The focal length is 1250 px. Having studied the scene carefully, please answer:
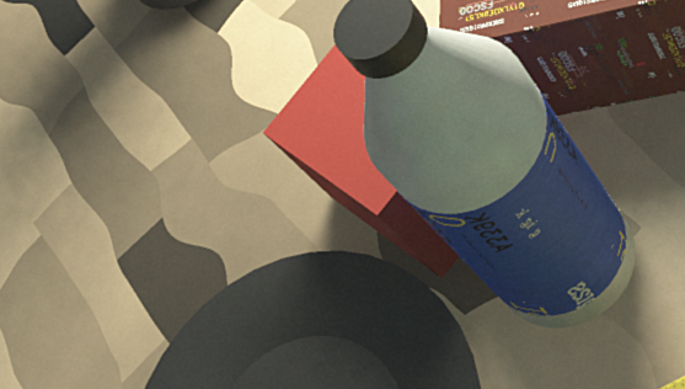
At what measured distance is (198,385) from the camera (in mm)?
636

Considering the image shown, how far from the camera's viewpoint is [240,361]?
636 mm

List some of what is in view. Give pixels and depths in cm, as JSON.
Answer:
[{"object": "bottle", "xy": [485, 161], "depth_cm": 45.1}]

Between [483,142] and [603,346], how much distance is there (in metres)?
0.152

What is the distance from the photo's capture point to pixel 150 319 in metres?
0.684

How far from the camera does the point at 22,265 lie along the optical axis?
74.9 centimetres

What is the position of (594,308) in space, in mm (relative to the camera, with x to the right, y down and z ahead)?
(112, 50, 557)

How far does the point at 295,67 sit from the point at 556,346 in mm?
241

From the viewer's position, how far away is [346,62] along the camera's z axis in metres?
0.602

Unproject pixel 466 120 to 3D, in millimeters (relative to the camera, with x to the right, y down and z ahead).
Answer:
(44, -26, 444)

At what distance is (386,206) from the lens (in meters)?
0.554

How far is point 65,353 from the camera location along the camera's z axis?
0.701 m

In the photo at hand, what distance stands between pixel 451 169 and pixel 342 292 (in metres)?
0.181

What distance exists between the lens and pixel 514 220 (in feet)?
1.586
